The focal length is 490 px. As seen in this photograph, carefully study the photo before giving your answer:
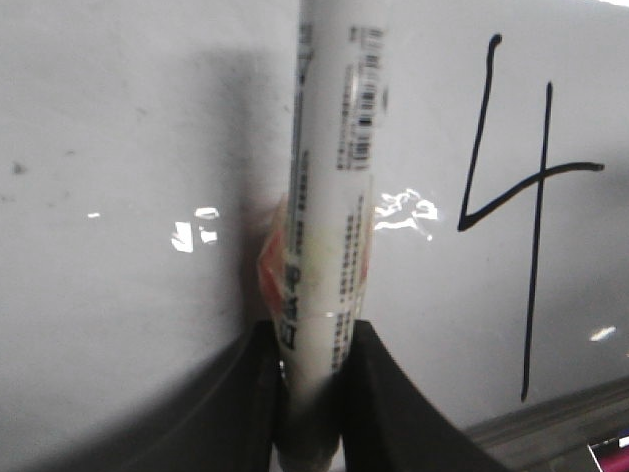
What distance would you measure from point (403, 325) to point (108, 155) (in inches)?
3.77

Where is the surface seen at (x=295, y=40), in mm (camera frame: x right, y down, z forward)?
(-5, -49, 122)

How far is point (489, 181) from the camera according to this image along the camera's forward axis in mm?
159

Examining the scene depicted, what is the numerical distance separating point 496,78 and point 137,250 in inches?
4.65

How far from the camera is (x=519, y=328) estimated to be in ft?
0.577

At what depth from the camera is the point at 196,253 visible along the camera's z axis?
0.118 m

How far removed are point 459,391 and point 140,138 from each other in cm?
12.7

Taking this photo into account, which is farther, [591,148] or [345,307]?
[591,148]

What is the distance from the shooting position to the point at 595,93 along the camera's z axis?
0.578 feet

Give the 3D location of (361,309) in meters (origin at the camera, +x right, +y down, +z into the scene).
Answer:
(0.014, 0.021, 0.143)

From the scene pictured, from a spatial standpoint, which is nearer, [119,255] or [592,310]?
[119,255]

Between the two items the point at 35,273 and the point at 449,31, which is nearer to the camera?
the point at 35,273

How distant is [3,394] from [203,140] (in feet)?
0.225

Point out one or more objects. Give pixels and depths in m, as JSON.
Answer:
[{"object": "marker", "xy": [329, 197], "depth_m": 0.090}]

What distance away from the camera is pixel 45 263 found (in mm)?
105

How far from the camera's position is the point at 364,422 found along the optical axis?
0.083 meters

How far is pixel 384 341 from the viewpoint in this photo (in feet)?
0.489

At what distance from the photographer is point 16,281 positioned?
0.337 ft
